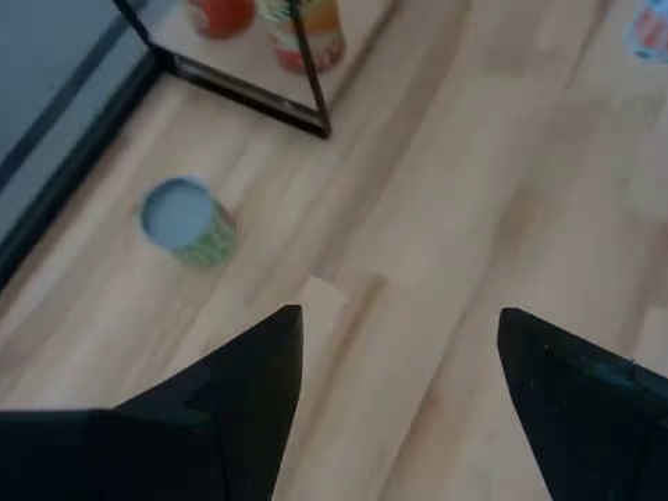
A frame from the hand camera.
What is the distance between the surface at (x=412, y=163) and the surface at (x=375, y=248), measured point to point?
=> Around 4 inches.
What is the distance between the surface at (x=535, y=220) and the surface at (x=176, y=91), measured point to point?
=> Around 15 inches.
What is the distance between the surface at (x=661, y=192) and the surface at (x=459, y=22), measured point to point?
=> Around 10 inches.
